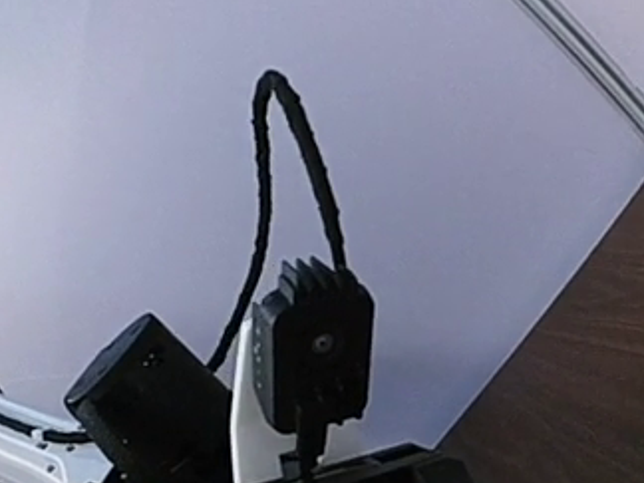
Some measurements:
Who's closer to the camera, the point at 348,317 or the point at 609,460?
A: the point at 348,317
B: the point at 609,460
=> A: the point at 348,317
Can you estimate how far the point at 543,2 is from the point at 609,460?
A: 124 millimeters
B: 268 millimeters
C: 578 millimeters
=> C: 578 millimeters
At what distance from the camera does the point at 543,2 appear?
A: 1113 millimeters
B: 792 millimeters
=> B: 792 millimeters
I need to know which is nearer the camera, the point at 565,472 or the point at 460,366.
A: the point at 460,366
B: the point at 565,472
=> B: the point at 565,472
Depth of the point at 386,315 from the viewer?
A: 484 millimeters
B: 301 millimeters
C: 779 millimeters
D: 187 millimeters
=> C: 779 millimeters
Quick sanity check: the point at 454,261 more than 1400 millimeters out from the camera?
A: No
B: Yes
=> A: No
